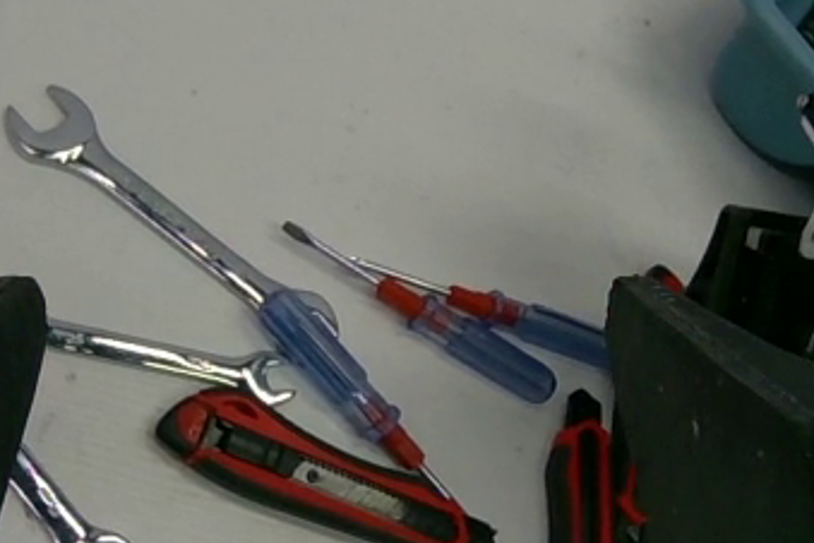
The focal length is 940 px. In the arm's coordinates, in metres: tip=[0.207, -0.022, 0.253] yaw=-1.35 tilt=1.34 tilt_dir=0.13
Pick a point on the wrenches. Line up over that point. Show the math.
Wrenches: at (150, 193)
Going straight down, the gripper lands at: (99, 498)
Error right in the image ≈ 0.008 m
Error up in the image ≈ 0.137 m
Image right, in the arm's axes = (cos(yaw), sin(yaw)) = (cos(-1.35), sin(-1.35)) = (0.219, -0.976)
Image up, in the arm's axes = (-sin(yaw), cos(yaw)) = (0.976, 0.219)
Move = error right · image right + error up · image up = 0.008 · (0.219, -0.976) + 0.137 · (0.976, 0.219) = (0.135, 0.022) m
Goal = tip + move = (0.207, -0.022) + (0.135, 0.022) = (0.342, 0.000) m
Distance to move = √(0.135² + 0.022²) = 0.137 m
Lined up to begin with (within 0.02 m)? 0.137 ≥ 0.02, so no
